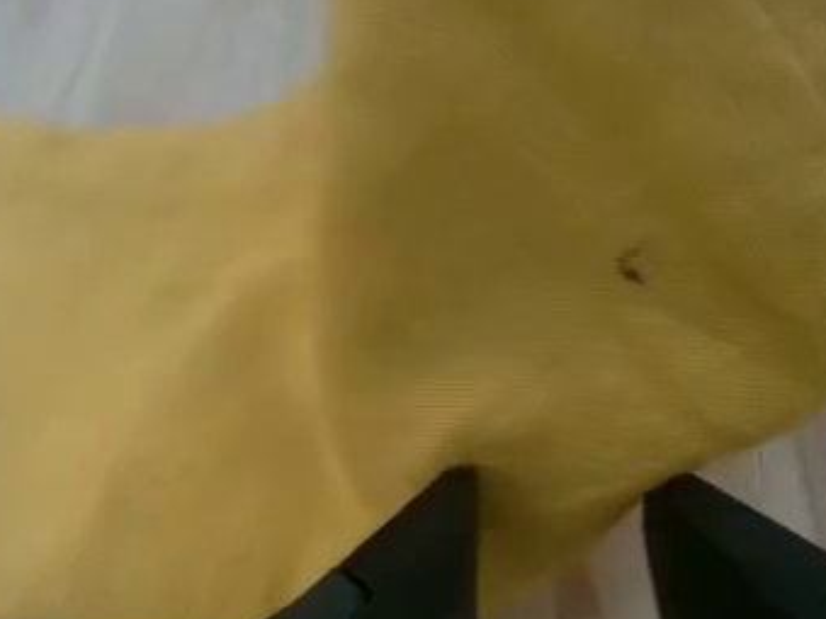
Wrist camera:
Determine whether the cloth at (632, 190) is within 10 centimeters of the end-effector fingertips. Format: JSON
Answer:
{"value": true}
